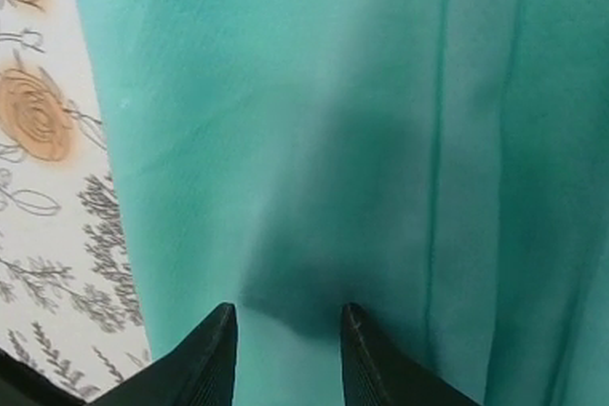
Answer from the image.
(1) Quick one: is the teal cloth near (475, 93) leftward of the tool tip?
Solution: No
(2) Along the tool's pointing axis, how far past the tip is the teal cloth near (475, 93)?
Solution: The teal cloth near (475, 93): 0.015 m.
